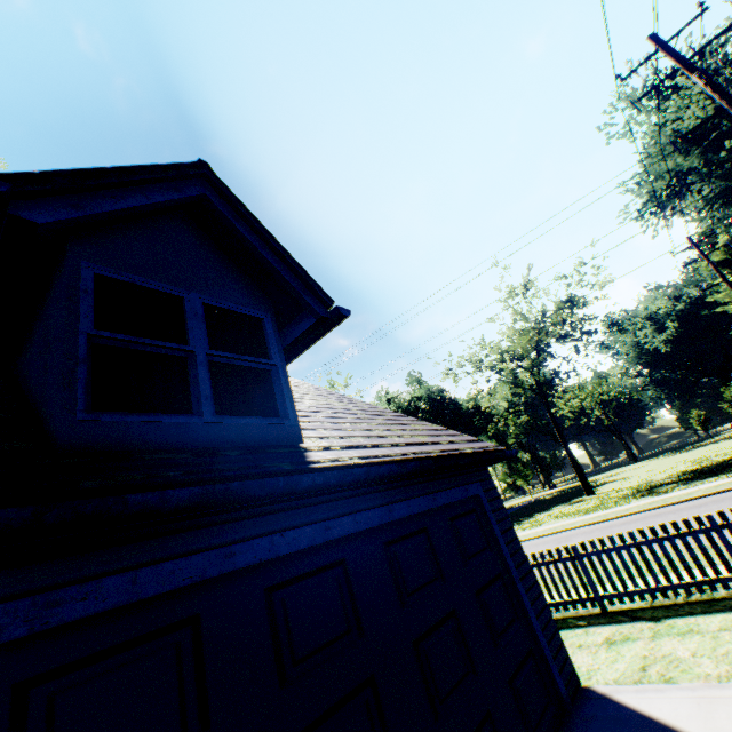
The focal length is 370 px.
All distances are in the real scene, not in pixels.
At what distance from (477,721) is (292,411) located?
11.9 ft

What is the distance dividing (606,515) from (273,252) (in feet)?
70.9

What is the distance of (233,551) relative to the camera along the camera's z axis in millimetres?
2709

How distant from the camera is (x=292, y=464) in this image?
3.23 meters

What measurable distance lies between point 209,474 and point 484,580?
13.6ft

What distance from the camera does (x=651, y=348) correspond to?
216 feet

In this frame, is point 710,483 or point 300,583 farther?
point 710,483

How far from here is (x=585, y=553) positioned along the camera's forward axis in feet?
26.0

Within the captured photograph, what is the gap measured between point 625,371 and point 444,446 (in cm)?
8754

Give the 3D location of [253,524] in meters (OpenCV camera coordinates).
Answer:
(-0.90, 1.26, 2.92)

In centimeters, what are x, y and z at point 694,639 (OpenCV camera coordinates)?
(492, 410, 548)

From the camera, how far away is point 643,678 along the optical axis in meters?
4.98

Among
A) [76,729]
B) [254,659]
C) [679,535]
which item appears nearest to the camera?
[76,729]

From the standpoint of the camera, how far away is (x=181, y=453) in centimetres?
290

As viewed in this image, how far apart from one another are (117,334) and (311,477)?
6.67 feet

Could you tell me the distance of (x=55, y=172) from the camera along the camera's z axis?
2.71 metres

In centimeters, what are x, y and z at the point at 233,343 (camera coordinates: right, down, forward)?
(-154, -26, 425)

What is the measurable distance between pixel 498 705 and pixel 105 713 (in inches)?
155

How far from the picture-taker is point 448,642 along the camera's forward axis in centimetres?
390

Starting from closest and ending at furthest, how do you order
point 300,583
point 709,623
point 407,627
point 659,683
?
point 300,583 → point 407,627 → point 659,683 → point 709,623

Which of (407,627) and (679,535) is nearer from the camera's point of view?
(407,627)

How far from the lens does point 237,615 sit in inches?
101

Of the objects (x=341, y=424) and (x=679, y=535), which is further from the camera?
(x=679, y=535)
